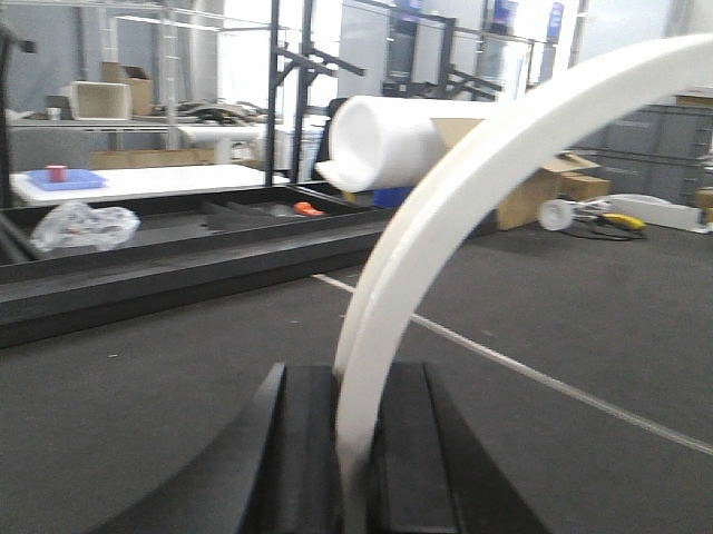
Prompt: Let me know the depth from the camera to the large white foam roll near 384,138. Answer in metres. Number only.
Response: 1.655

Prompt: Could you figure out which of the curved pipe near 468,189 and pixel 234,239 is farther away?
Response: pixel 234,239

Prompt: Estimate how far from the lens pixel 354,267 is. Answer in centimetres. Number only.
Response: 136.7

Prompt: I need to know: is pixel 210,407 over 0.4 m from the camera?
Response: Yes

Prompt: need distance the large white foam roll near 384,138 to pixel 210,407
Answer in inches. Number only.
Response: 43.0

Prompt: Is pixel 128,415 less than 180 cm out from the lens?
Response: Yes

